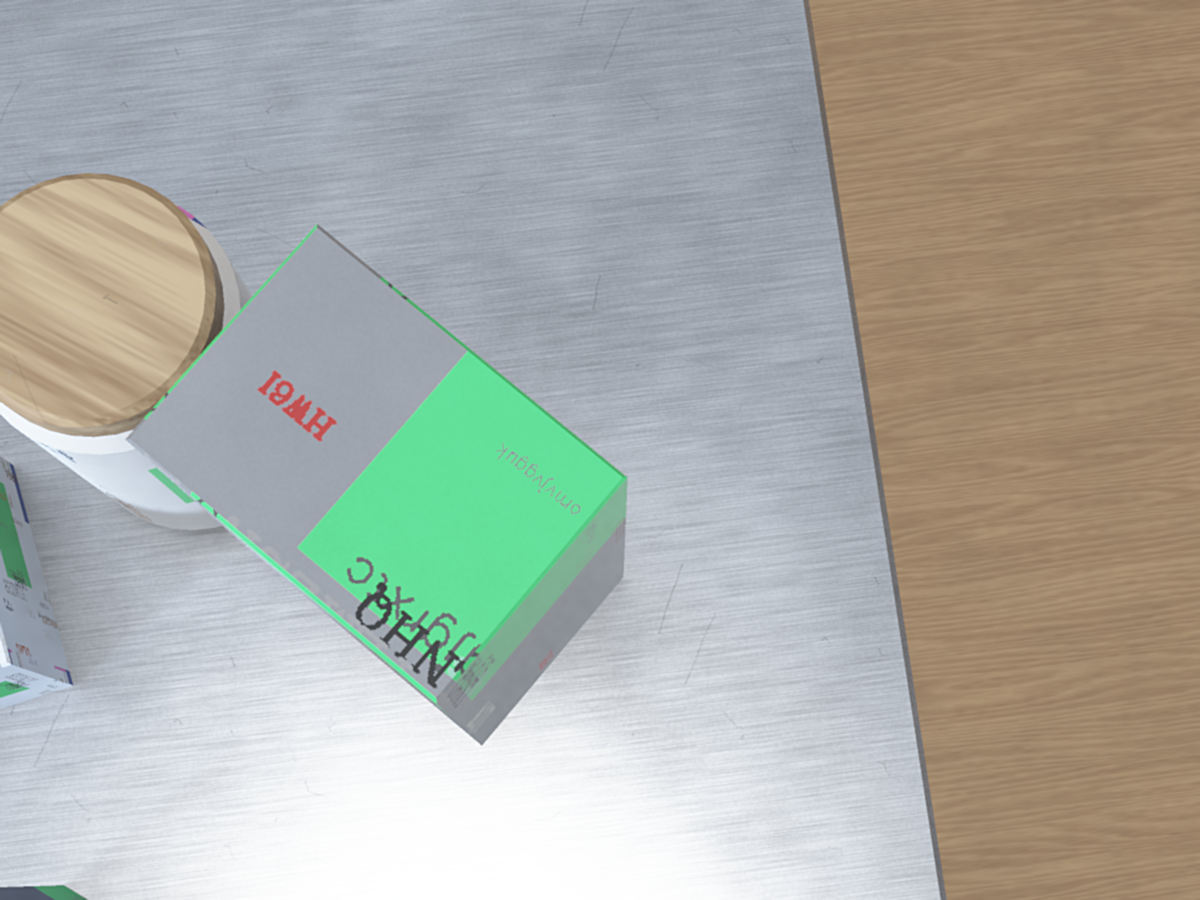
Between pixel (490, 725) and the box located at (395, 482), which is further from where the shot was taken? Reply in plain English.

The more distant is pixel (490, 725).

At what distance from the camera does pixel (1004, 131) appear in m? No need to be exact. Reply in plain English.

1.32 m, roughly.

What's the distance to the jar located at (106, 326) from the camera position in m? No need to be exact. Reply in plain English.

I'd estimate 0.48 m.

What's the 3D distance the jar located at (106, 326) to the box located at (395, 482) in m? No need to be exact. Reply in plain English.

Close to 0.08 m.

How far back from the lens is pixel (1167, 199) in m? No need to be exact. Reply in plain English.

It's roughly 1.31 m from the lens.

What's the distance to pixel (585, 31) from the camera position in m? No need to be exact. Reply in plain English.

Roughly 0.64 m.

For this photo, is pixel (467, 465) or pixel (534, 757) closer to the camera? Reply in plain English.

Pixel (467, 465) is closer to the camera.

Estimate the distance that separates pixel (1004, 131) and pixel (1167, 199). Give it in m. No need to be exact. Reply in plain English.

0.11 m or so.

